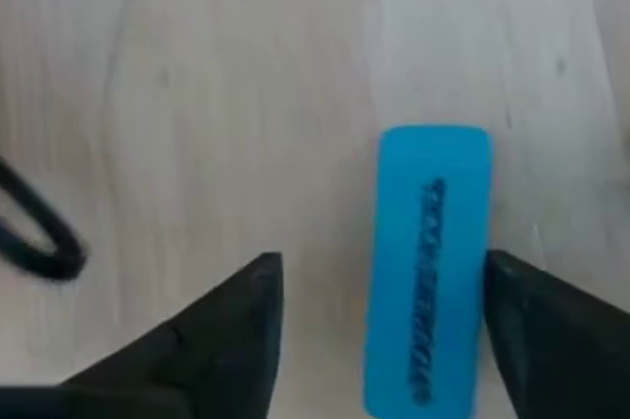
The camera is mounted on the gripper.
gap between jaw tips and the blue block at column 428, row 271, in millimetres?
It's 10 millimetres.
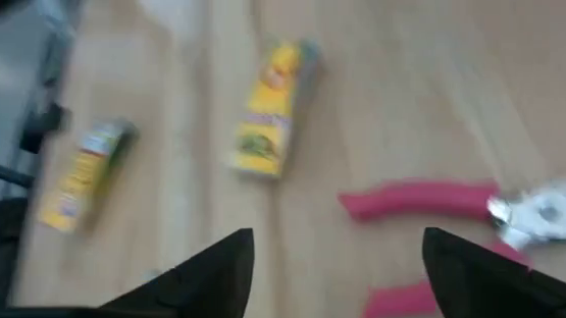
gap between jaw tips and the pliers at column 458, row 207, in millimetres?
It's 74 millimetres.
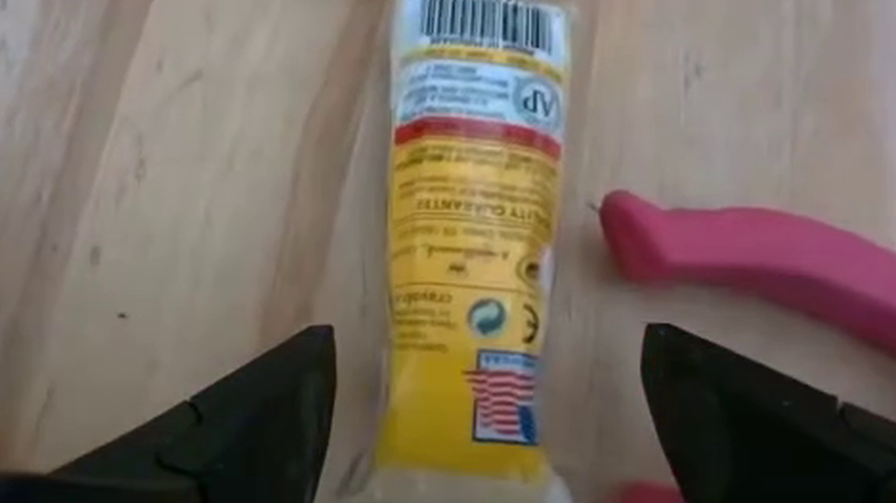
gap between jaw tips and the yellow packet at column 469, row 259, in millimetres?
It's 23 millimetres.
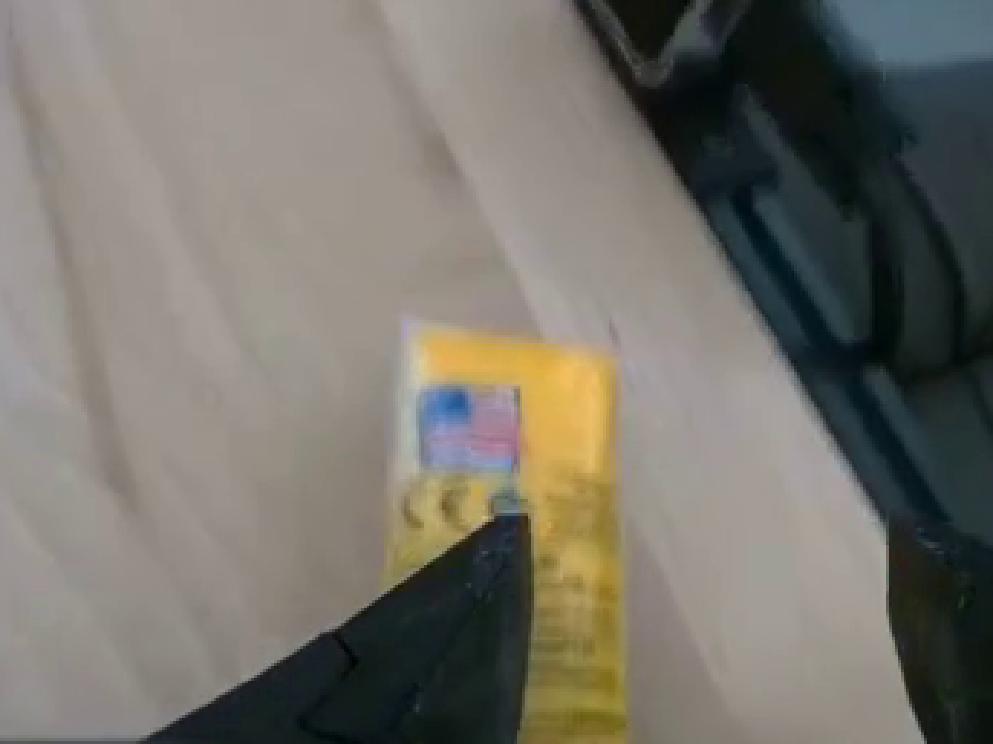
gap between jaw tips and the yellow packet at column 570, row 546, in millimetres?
It's 27 millimetres.
